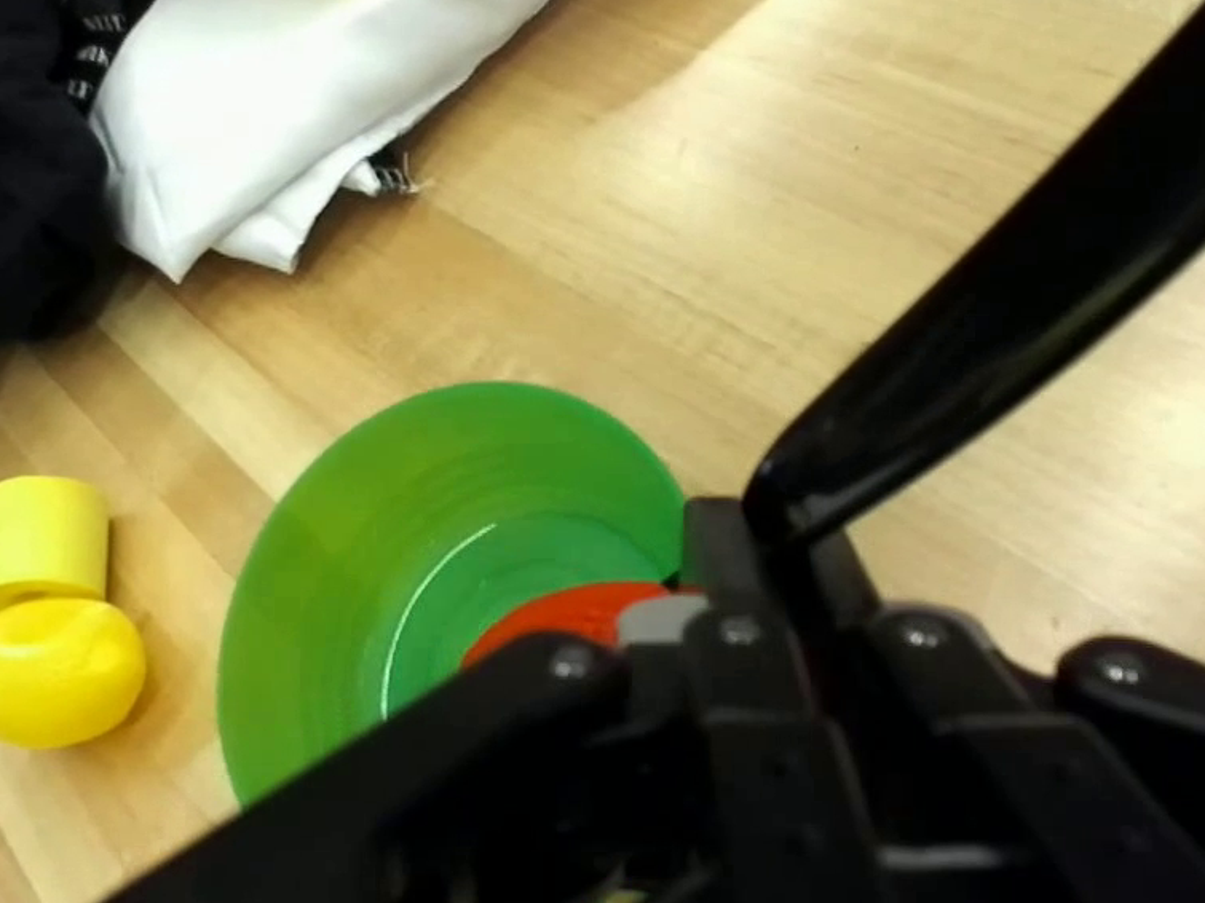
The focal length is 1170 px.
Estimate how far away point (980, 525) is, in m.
0.26
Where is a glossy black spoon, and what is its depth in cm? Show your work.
Pixel: (1106, 225)
Edges: (1083, 133), (1200, 251)
Span in pixels = √((1200 - 1083)² + (251 - 133)²) = 166 px
Real span ≈ 1.4 cm
Depth = focal length · real span / span in pixels = 1170 · 1.4 / 166 = 9.9 cm
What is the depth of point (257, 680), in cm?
28.6
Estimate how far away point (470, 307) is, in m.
0.36
